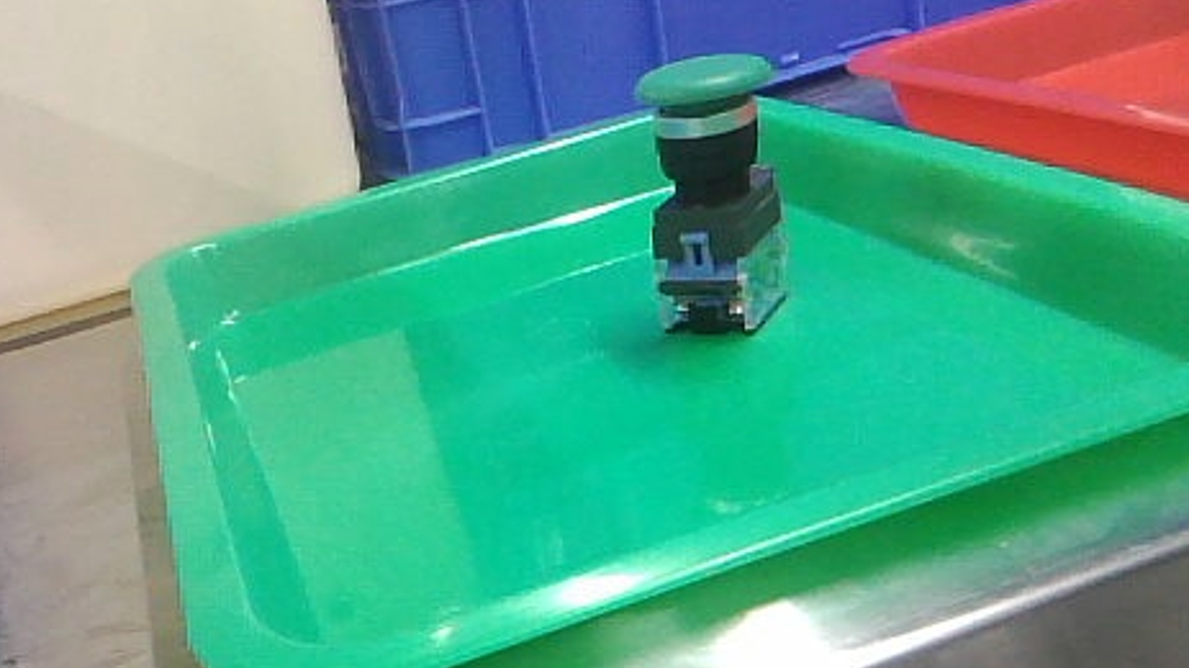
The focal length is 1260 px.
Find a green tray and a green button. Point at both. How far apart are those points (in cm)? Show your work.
Green tray: pixel (1041, 301), depth ~ 35.0 cm
Green button: pixel (699, 80), depth ~ 35.0 cm
Difference across the image ~ 11.2 cm
Depth difference = 35.0 - 35.0 = 0.0 cm
Total distance = sqrt(difference across the image**2 + depth difference**2) = sqrt(11.2**2 + 0.0**2) = 11.2 cm
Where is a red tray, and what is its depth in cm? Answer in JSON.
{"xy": [1156, 75], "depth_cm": 51.6}
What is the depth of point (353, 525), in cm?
32.9
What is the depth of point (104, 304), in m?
0.552
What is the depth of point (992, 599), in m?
0.222
